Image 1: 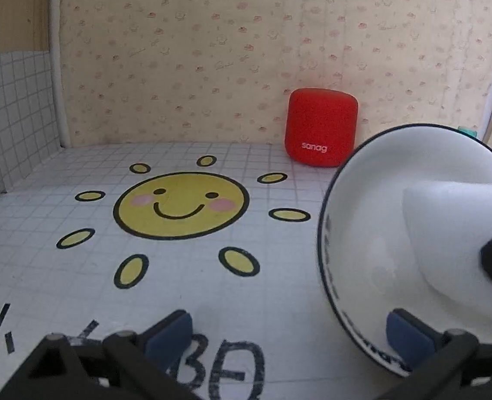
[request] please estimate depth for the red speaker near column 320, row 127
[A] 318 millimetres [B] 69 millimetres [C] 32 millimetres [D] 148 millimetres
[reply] [A] 318 millimetres
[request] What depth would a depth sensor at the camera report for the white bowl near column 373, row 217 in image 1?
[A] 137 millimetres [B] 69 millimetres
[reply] [A] 137 millimetres
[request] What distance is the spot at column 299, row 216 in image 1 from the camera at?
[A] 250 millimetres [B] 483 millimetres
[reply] [A] 250 millimetres
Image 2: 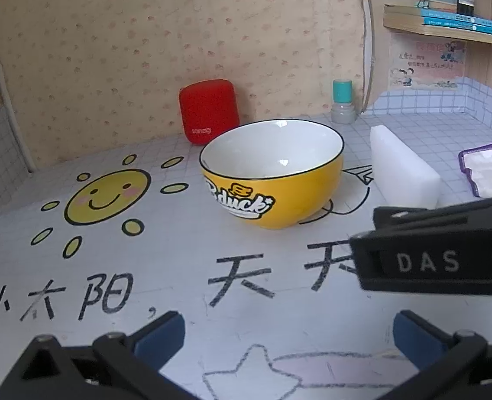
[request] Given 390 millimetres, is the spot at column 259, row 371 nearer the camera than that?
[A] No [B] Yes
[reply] [B] Yes
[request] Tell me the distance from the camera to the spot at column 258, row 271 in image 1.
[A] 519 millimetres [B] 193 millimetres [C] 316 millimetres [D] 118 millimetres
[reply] [B] 193 millimetres
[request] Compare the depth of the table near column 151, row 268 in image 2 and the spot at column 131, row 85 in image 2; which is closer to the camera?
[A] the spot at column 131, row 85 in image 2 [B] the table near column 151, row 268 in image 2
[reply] [B] the table near column 151, row 268 in image 2
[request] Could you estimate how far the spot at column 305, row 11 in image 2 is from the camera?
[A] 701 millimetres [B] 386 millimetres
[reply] [B] 386 millimetres
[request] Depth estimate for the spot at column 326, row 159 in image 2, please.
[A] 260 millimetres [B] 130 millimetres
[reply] [A] 260 millimetres
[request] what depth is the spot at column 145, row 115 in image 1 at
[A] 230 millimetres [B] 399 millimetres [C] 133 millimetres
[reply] [B] 399 millimetres
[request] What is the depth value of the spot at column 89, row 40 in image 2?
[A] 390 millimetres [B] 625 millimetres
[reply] [A] 390 millimetres
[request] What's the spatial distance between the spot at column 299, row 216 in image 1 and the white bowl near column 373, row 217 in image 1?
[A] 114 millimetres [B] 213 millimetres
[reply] [A] 114 millimetres
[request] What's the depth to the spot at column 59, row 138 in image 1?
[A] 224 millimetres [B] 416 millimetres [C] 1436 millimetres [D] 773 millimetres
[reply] [B] 416 millimetres
